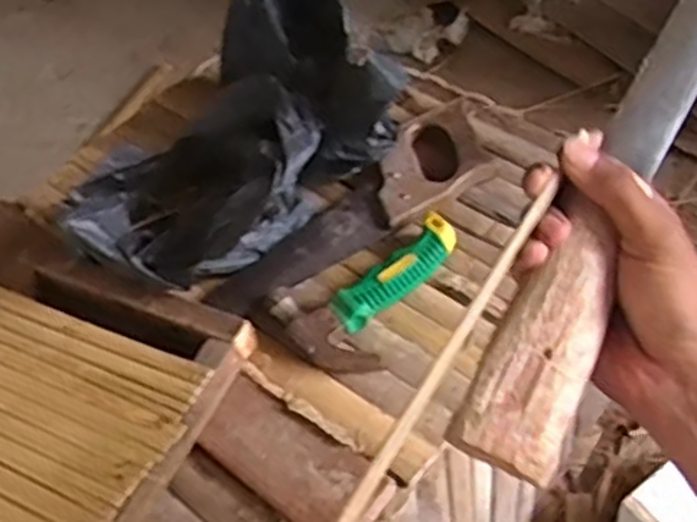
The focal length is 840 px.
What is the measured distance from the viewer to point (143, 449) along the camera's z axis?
1.873 ft

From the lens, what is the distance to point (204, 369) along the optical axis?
60.1 centimetres

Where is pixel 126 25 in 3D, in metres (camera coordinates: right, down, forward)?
(-0.452, -0.485, 1.762)

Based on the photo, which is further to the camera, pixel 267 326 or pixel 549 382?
pixel 267 326

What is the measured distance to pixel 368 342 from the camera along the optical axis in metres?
0.645

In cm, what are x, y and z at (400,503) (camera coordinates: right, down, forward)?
(3.6, 16.3, 57.4)

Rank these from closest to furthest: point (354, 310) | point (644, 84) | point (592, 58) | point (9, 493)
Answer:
point (644, 84), point (9, 493), point (354, 310), point (592, 58)

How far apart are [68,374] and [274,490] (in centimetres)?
17.0

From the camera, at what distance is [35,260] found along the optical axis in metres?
0.690

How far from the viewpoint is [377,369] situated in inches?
24.75

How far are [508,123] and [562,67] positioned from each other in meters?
0.819

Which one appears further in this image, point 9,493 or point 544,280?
point 9,493

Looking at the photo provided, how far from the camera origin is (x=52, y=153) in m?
1.543

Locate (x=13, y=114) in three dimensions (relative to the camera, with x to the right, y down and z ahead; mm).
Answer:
(-614, -272, 1616)

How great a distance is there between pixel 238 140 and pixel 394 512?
312mm

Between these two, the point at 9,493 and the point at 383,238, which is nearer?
the point at 9,493

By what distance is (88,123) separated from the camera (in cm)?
158.8

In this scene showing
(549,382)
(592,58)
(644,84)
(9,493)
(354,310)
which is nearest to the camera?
(549,382)

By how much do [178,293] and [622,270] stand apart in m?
0.368

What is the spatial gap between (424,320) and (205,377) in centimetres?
16.9

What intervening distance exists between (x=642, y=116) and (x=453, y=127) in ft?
1.180

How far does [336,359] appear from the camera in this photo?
0.626 meters

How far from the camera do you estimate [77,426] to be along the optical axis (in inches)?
23.24
